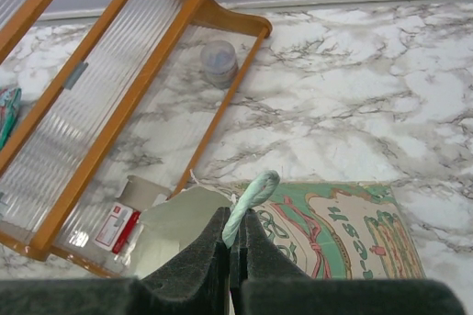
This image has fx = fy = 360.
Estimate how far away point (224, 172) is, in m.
0.56
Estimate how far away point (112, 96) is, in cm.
46.7
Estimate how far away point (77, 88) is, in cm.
48.7
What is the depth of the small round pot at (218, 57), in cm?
58.8
